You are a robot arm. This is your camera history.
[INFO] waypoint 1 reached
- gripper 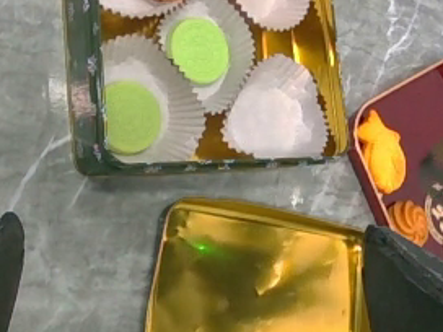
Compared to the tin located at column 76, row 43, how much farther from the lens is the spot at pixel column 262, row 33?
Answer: Around 3.2 in
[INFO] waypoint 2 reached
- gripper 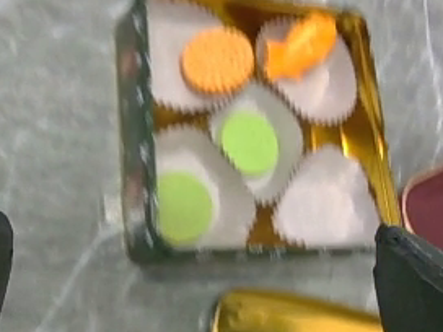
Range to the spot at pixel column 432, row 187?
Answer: Around 19.8 in
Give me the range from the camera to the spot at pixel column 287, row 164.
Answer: Around 16.9 in
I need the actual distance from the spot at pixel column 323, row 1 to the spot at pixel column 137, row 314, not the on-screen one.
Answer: Around 11.5 in
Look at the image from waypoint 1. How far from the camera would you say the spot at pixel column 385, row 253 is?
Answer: Around 5.2 in
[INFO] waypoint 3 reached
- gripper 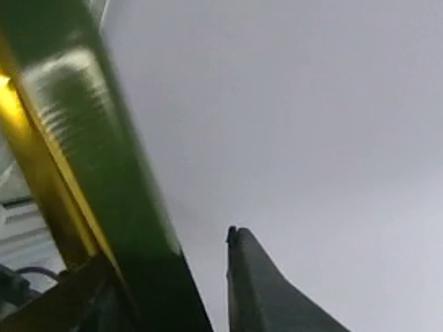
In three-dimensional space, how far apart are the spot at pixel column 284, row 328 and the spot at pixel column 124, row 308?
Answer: Around 1.0 in
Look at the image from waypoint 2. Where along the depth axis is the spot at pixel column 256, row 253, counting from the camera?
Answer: Around 14.4 in
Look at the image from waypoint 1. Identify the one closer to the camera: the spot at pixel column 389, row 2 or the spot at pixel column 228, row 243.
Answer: The spot at pixel column 228, row 243
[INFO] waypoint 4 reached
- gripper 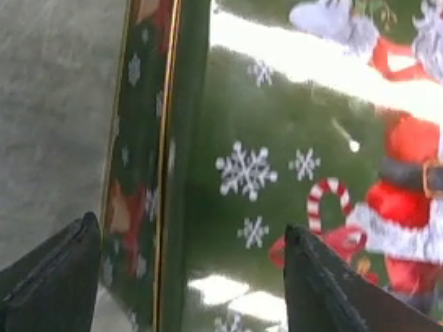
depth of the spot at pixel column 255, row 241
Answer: Around 7.5 in
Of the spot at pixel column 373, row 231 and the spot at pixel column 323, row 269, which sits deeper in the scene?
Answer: The spot at pixel column 373, row 231
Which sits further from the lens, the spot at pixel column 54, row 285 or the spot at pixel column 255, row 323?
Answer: The spot at pixel column 255, row 323
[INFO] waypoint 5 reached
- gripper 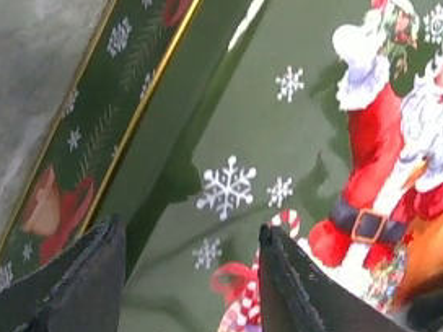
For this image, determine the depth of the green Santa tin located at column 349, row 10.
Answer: Around 6.3 in
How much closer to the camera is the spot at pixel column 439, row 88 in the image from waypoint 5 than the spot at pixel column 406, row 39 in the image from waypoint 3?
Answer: 22.2 in
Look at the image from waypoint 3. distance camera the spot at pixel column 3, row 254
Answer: Around 31.0 in
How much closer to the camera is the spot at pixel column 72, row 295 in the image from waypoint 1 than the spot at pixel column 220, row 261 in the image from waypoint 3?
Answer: 19.0 in
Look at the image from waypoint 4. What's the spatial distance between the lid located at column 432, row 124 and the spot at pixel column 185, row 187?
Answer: Around 3.0 in
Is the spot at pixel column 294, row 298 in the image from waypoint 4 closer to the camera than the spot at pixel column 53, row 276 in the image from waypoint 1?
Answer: Yes
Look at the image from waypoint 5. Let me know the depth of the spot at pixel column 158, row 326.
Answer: Around 6.6 in
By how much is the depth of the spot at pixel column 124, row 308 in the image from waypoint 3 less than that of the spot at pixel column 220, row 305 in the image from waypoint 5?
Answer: 3.2 in
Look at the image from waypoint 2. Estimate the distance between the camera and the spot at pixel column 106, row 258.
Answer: Around 14.8 in
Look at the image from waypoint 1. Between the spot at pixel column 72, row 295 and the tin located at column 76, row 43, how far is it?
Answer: Around 5.7 in
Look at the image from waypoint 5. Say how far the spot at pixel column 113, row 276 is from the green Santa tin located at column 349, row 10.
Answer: Around 3.4 in
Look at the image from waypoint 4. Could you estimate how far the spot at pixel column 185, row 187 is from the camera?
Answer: Around 7.3 in
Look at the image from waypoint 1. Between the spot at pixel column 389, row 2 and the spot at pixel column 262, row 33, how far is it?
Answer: Around 5.8 in
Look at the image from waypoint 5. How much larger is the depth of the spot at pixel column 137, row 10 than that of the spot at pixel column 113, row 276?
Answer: Around 1.6 in
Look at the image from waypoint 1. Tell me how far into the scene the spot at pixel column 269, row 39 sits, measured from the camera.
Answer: Around 17.7 in
